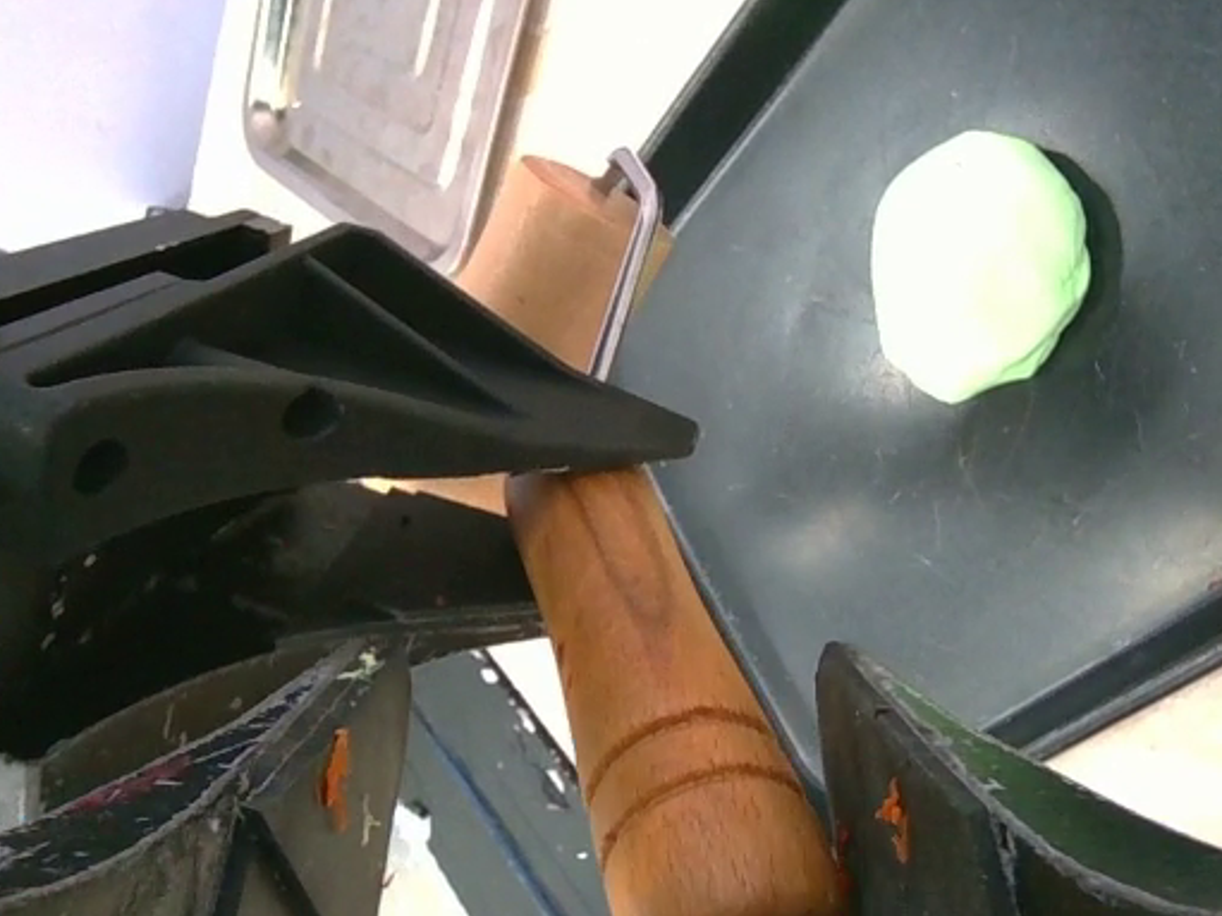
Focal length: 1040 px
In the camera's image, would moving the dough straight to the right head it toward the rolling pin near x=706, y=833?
no

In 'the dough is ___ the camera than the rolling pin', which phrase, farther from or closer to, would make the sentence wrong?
closer to

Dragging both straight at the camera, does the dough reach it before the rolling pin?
no

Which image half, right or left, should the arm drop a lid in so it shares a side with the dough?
right

